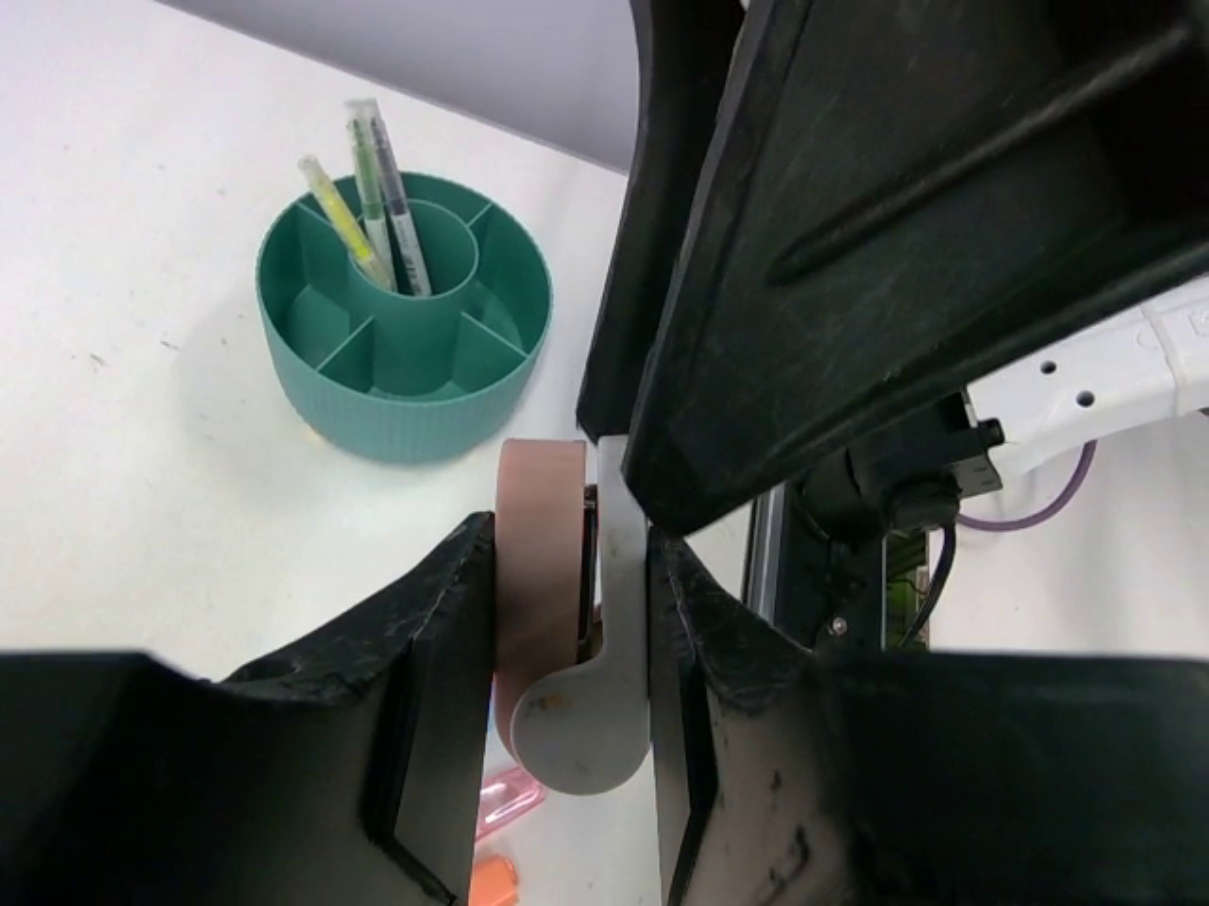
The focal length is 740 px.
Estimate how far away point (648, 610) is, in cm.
13.3
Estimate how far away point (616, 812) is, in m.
0.39
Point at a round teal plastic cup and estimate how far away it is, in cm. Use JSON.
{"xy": [405, 378], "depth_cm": 41.2}
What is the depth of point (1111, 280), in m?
0.09
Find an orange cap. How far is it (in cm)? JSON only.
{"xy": [493, 878], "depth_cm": 34.7}
